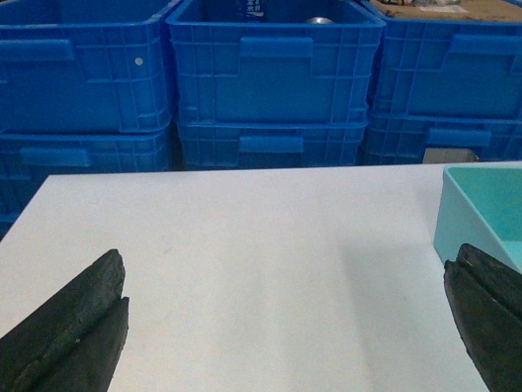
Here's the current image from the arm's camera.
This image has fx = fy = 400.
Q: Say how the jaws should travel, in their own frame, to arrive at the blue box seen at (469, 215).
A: 19.3 cm to the right; 16.1 cm down; 22.2 cm forward
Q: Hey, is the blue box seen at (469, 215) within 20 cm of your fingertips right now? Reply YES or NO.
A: NO
